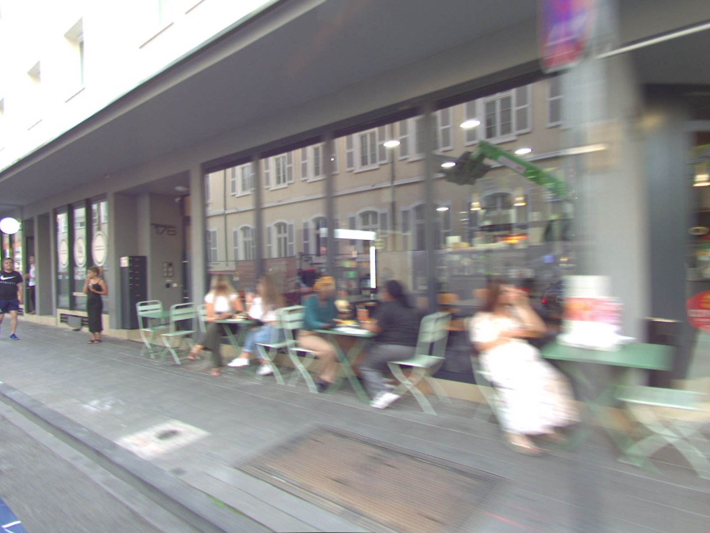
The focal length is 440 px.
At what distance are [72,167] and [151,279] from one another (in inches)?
105

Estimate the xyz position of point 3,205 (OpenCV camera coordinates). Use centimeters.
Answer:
(-1072, -180, 1286)

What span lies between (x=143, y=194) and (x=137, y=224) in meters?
0.69

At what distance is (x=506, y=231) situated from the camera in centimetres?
1006

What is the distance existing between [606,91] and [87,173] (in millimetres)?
9922

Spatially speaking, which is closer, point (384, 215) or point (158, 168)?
point (158, 168)

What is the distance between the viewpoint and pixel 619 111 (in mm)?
1813

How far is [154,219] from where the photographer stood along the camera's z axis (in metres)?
9.46

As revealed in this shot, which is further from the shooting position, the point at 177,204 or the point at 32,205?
the point at 32,205

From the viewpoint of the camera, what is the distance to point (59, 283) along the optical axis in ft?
38.3

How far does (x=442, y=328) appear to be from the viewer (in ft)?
15.0

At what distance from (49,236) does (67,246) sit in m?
2.42

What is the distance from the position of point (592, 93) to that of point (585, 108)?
0.23ft

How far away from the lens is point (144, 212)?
30.8 ft

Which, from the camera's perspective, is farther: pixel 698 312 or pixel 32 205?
pixel 32 205

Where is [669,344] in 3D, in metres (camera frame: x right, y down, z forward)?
(2.21, 0.54, 3.28)

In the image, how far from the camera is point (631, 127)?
3.62 m

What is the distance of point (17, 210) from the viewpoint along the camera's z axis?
13.6m

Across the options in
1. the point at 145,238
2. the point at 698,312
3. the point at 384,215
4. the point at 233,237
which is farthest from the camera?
the point at 384,215

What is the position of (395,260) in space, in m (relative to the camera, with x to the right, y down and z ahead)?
(1.12, -0.15, 12.50)

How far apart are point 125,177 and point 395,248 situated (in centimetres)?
700

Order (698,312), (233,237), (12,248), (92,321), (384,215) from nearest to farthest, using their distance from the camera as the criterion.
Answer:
(698,312)
(233,237)
(92,321)
(384,215)
(12,248)

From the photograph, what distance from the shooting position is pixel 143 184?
840 cm
